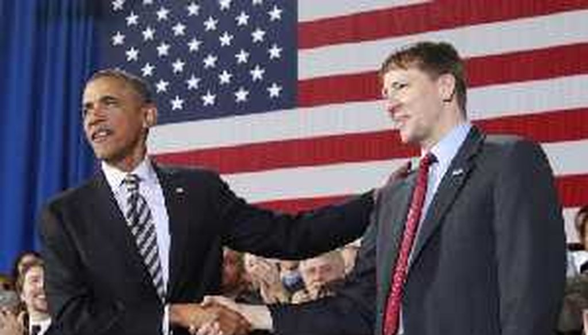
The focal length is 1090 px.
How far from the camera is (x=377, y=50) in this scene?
217 inches

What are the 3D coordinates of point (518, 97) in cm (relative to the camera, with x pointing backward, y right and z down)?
(-508, 105, -33)

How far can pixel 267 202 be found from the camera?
18.8ft

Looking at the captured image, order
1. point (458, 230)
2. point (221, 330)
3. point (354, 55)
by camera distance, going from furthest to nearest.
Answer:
point (354, 55), point (221, 330), point (458, 230)

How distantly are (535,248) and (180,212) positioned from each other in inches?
38.8

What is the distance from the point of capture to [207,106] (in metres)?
6.00

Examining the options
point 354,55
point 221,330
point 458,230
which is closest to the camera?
point 458,230

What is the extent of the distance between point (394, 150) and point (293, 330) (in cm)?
292

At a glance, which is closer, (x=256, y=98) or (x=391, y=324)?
(x=391, y=324)

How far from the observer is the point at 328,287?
379 cm

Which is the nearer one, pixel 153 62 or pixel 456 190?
pixel 456 190

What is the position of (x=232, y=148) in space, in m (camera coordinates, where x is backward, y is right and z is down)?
(-5.88, -0.33, -0.10)

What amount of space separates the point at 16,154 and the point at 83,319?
418 centimetres

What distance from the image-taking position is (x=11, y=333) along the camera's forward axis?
3.55 m

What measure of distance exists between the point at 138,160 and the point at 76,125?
3895 millimetres

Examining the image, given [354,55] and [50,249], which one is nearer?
[50,249]

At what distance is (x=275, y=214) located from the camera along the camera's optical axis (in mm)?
2801

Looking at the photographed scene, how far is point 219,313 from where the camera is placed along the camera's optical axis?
2.45 m

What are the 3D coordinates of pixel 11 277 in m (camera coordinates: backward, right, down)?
(-4.88, -1.27, 0.50)

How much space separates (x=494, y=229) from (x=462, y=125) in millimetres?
257

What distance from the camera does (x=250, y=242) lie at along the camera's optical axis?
2.73 meters

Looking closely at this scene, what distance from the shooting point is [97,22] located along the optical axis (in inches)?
255

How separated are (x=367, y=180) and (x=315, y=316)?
296 centimetres
